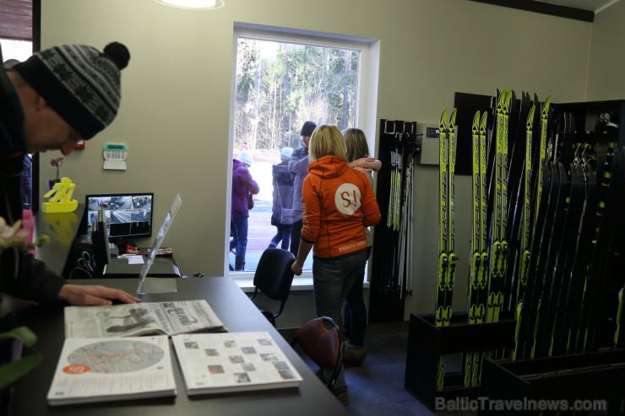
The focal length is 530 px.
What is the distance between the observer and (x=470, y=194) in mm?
4586

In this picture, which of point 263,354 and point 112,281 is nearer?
point 263,354

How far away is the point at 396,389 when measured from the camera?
3291 millimetres

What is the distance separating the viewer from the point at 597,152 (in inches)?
113

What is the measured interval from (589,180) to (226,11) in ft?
8.37

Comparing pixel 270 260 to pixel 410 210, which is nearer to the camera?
pixel 270 260

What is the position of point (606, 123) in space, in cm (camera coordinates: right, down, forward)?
(238, -68, 428)

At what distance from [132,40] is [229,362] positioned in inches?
117

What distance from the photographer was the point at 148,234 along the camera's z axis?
3.64 m

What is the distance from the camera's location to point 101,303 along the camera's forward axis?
4.65 ft

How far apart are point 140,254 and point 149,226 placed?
295mm

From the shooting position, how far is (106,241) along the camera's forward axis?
7.68ft

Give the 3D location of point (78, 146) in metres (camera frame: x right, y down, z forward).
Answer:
(-1.51, -0.40, 3.42)

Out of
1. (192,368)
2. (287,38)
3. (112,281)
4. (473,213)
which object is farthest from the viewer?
(287,38)

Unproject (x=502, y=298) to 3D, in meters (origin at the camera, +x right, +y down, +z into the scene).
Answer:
(1.18, 0.56, 3.29)

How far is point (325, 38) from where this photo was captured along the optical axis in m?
4.11

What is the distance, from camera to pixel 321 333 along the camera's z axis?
6.28 ft

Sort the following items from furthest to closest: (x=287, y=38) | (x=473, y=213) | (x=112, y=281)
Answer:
(x=287, y=38), (x=473, y=213), (x=112, y=281)

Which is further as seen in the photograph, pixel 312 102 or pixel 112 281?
pixel 312 102

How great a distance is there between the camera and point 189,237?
3.79 meters

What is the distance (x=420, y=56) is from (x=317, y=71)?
32.7 inches

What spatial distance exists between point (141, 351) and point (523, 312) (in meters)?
2.29

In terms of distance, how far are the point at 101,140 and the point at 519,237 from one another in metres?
2.81
